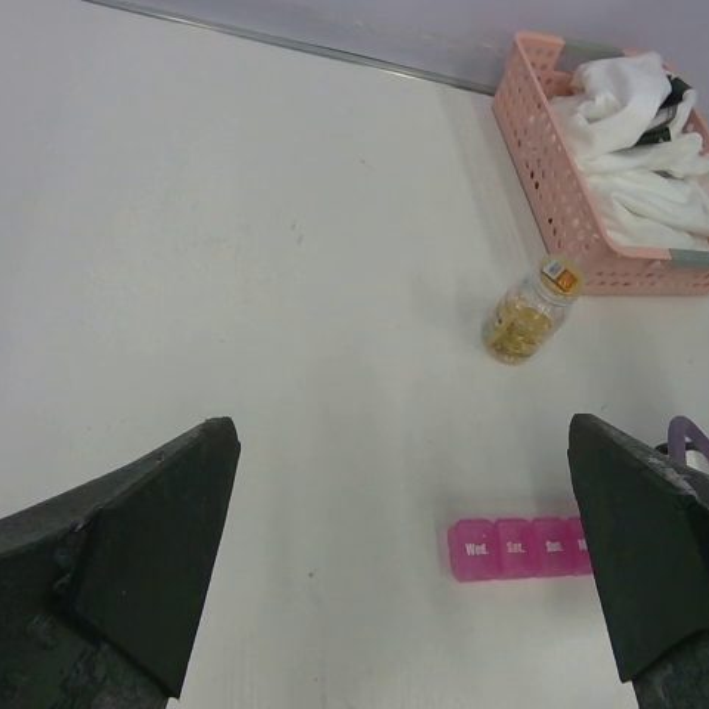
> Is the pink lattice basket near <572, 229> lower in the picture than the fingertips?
no
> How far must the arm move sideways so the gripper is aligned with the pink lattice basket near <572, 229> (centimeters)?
right: 15.4
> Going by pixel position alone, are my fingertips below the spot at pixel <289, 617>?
no
